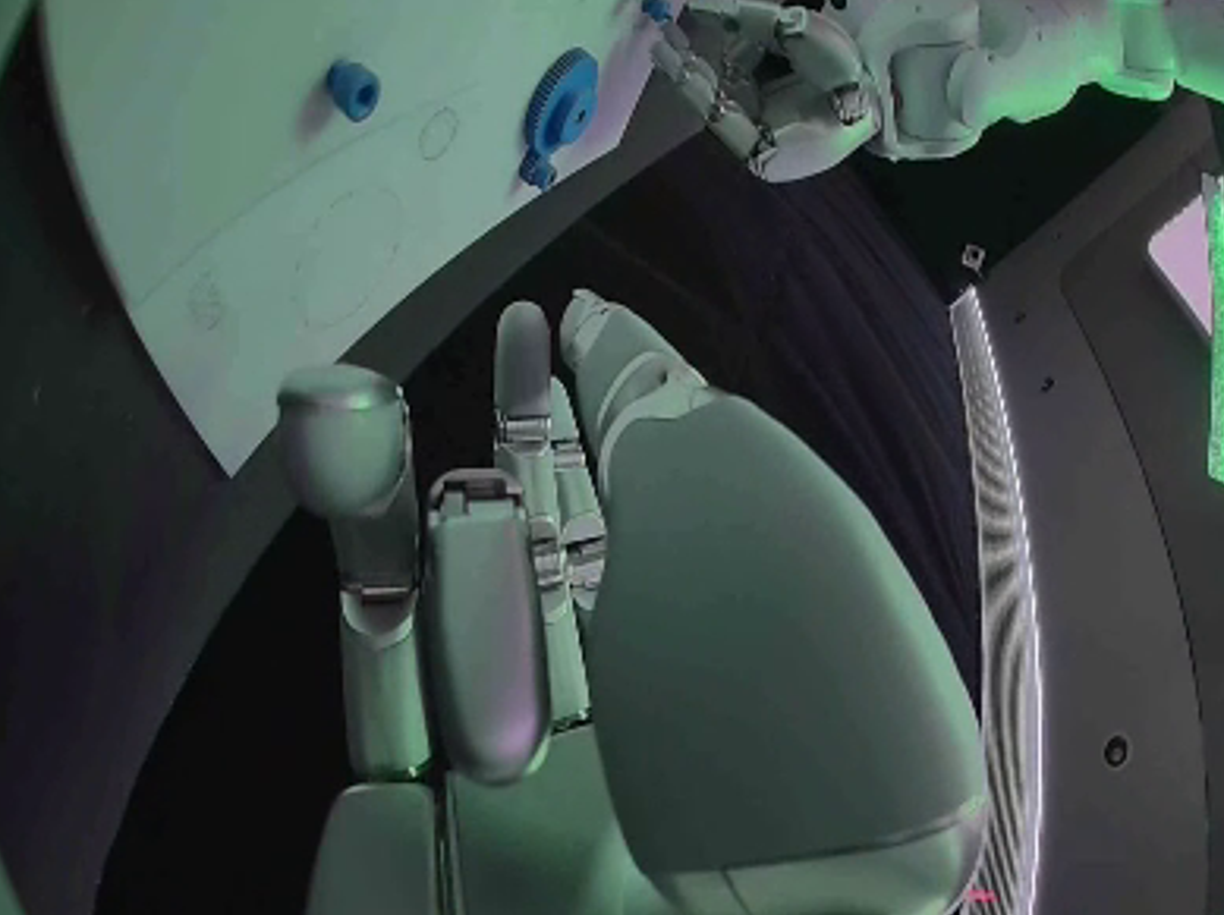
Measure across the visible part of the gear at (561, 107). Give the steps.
Physical size ≈ 7.7 cm
Endpoints: (525, 181), (588, 54)
Apparent size = √((588 - 525)² + (181 - 54)²) = 142 px
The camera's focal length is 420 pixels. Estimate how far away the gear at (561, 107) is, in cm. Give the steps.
Distance = focal length × physical size / apparent size = 420 × 7.7 / 142 = 22.8 cm
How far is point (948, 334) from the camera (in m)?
2.443
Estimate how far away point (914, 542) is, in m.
1.271
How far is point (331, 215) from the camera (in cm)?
12.8
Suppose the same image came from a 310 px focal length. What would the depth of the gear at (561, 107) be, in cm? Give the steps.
Distance = focal length × physical size / apparent size = 310 × 7.7 / 142 = 16.8 cm
